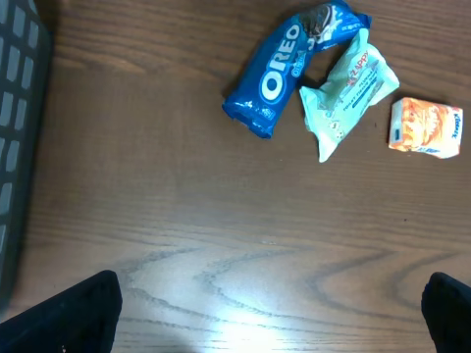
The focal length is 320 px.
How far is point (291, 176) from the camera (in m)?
0.356
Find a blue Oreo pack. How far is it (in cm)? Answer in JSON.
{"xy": [325, 25], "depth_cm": 31.7}
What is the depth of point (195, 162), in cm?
34.2
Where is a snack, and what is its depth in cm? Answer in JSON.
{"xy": [362, 79], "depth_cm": 32.0}
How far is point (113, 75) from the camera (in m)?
0.330
